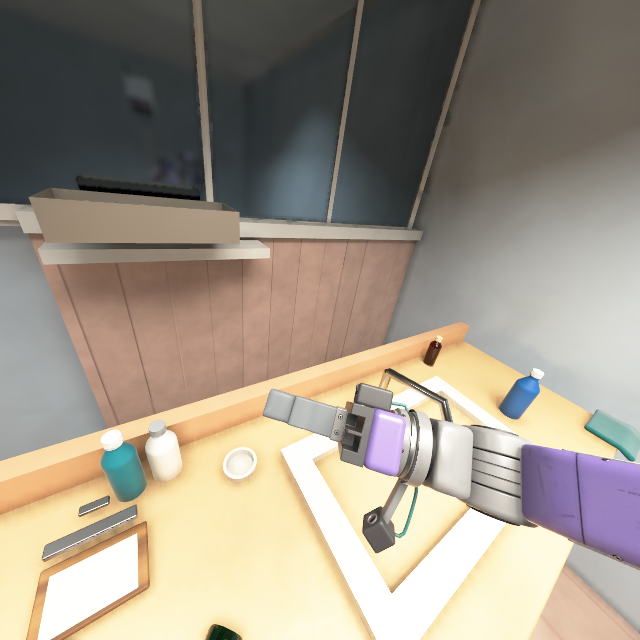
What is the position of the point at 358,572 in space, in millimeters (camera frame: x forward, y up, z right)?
(464, -472, 72)

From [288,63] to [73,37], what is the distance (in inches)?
24.99

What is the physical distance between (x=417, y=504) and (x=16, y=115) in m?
1.455

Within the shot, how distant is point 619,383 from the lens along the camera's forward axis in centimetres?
104.1

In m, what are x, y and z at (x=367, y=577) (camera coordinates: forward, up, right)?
(0.460, -0.477, 0.088)

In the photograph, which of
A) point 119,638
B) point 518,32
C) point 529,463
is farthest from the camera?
point 518,32

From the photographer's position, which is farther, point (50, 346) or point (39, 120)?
point (50, 346)

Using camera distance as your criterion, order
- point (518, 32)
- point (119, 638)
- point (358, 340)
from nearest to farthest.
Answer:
point (119, 638) < point (518, 32) < point (358, 340)

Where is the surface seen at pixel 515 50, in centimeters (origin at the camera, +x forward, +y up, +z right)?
(114.7, 124.4, 90.2)

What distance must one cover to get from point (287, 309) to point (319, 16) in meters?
1.177

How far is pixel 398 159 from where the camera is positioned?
139.1 cm

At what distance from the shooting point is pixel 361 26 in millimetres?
996

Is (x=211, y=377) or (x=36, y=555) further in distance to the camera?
(x=211, y=377)

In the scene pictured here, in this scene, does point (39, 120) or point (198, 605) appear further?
point (39, 120)

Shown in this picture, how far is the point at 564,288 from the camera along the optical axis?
1136 mm

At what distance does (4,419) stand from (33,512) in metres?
0.937

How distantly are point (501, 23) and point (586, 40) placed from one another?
0.411m

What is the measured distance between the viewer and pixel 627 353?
1.010 m

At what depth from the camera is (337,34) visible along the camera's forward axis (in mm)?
966

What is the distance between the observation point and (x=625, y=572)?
1116 mm

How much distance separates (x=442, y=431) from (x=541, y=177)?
1.490m

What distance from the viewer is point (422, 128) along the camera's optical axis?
137.9 centimetres

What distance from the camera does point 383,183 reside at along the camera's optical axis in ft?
4.639
